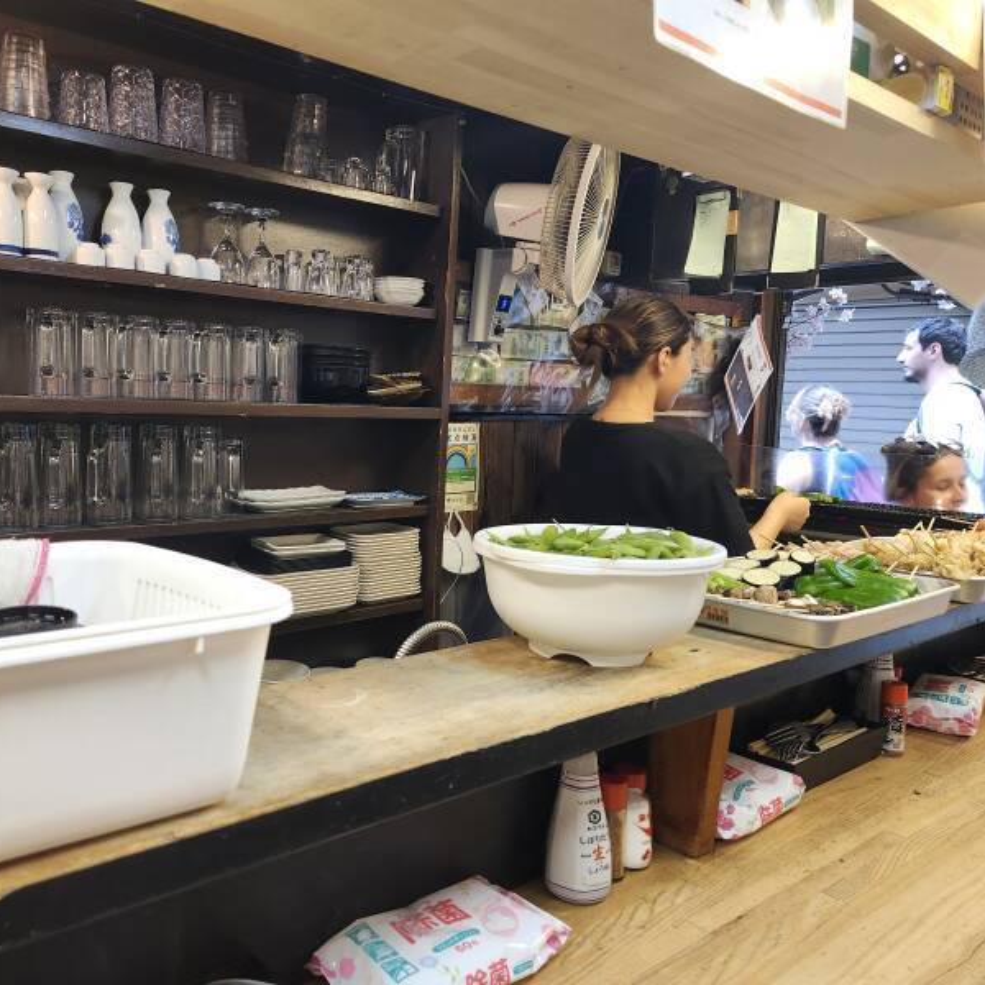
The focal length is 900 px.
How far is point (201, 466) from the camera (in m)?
2.719
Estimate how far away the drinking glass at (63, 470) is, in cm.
243.8
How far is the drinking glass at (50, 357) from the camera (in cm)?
240.2
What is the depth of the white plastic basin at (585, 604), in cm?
123.9
